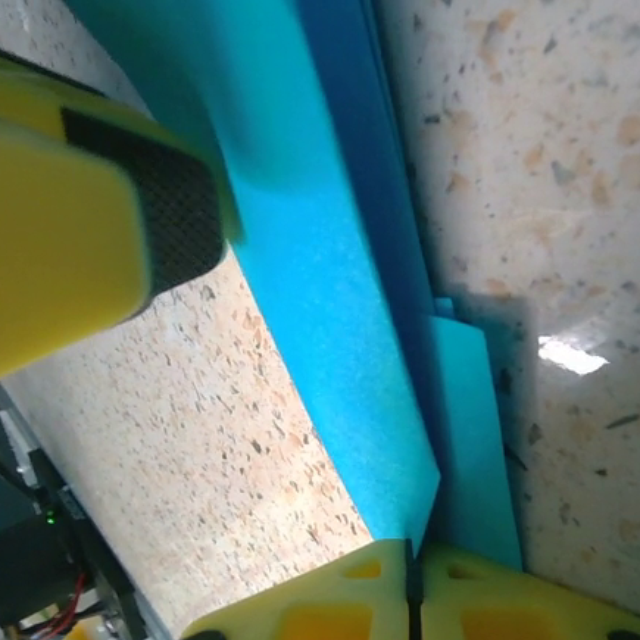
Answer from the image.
Tell the distance of the fingers tips to the folded paper located at (346, 365). (Unit: cm) No need to be exact. Digits only. -> 4
